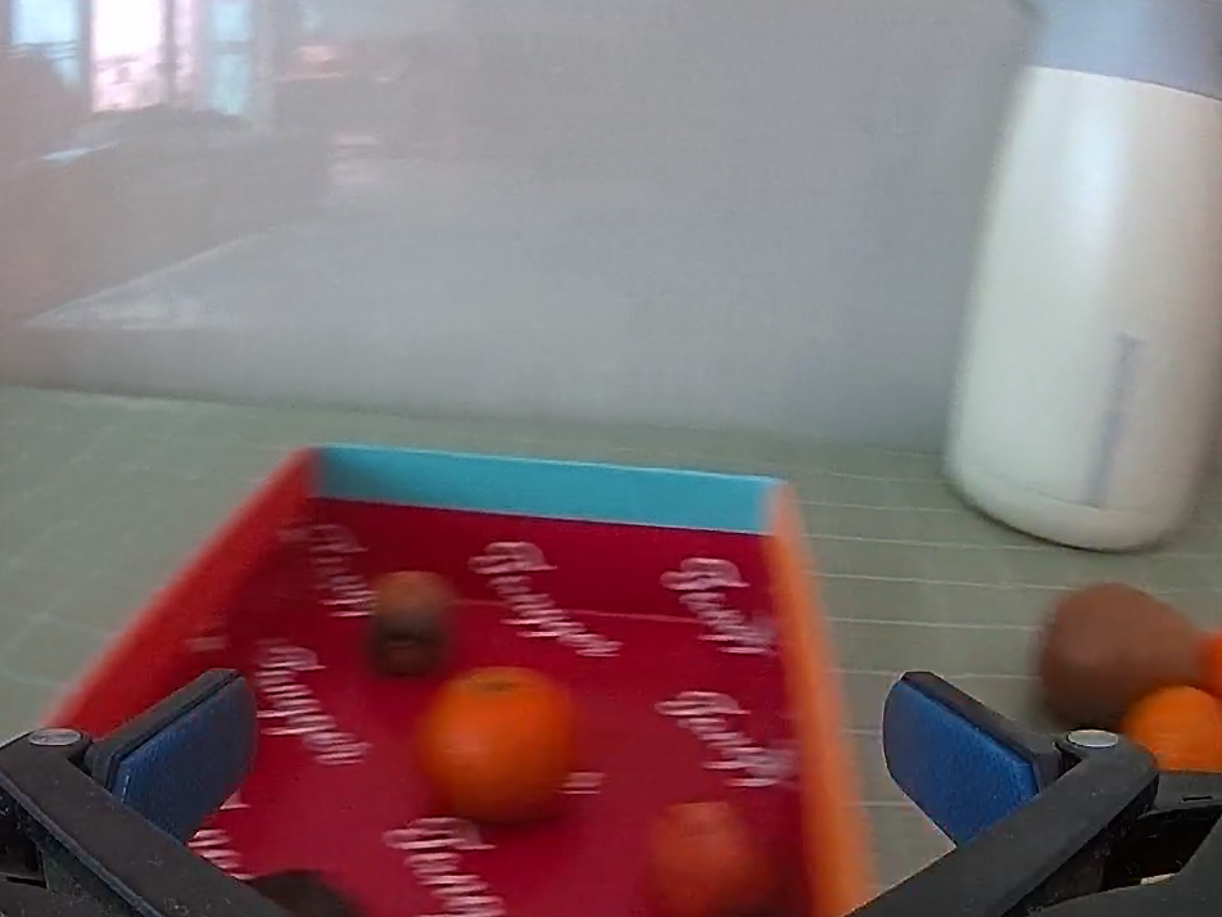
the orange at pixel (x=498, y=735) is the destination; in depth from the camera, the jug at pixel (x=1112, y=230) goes closer
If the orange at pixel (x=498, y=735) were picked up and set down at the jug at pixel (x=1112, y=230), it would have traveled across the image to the right.
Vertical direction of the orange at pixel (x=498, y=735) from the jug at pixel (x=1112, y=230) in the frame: down
